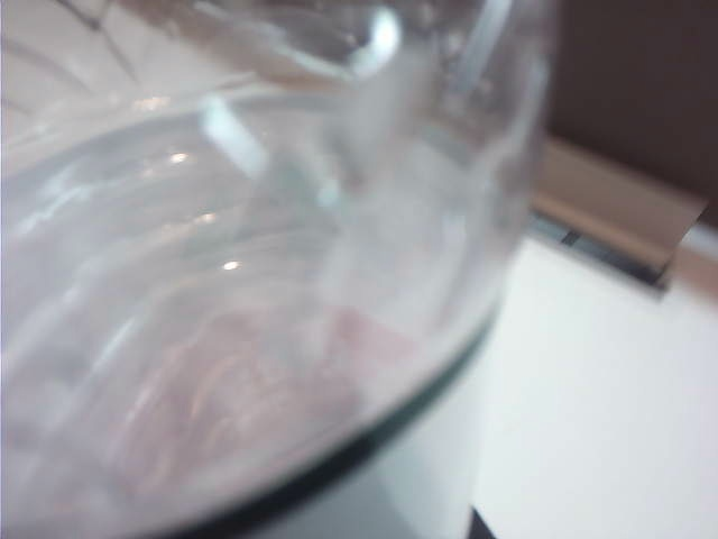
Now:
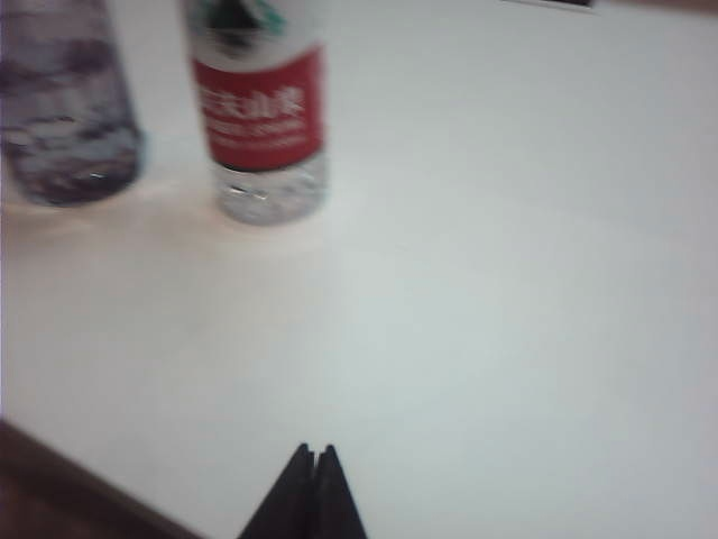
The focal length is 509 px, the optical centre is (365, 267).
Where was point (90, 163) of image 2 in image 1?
out of view
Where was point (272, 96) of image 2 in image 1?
out of view
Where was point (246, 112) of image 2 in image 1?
out of view
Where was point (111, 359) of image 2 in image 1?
out of view
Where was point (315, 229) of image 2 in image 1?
out of view
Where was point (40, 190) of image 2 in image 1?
out of view
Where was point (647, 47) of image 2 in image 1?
out of view
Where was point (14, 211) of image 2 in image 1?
out of view
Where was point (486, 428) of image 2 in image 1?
out of view
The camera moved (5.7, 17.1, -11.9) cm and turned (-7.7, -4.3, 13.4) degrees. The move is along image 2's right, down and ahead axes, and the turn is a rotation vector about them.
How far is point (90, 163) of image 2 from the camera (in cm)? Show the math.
Match in image 1: out of view, so can't triangulate
Estimated depth ≈ 27.6 cm
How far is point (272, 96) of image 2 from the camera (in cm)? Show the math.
Match in image 1: out of view, so can't triangulate
Estimated depth ≈ 22.3 cm
